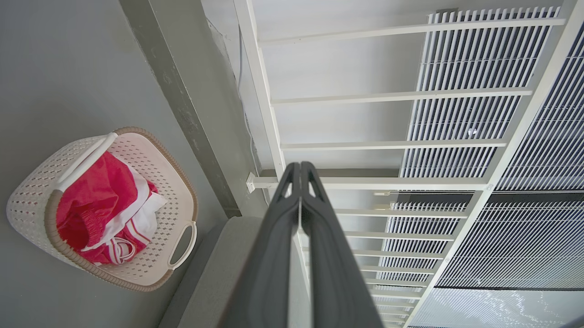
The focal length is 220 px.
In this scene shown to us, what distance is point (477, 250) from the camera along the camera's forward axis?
128.4cm

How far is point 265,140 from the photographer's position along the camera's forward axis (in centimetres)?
112.6

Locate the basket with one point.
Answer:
[150,150]

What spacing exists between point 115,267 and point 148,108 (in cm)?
38.2

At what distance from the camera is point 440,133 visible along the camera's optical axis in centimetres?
86.1

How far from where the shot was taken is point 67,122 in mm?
394

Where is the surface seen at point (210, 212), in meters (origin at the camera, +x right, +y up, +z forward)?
(-0.310, -0.211, 0.841)

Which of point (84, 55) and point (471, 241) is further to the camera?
point (471, 241)

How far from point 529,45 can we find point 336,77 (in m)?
0.63

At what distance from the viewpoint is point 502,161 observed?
774 millimetres

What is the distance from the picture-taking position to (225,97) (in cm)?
84.0

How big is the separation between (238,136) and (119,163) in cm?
55.1

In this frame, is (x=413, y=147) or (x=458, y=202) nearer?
(x=413, y=147)

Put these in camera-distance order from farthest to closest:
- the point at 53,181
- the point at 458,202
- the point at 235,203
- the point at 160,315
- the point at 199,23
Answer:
1. the point at 458,202
2. the point at 235,203
3. the point at 199,23
4. the point at 160,315
5. the point at 53,181

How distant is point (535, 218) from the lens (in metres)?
1.10

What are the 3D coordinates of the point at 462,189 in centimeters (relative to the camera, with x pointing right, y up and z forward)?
(68.1, -13.0, 87.2)

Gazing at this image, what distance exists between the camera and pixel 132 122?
1.744 feet

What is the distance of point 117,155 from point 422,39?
0.99 metres
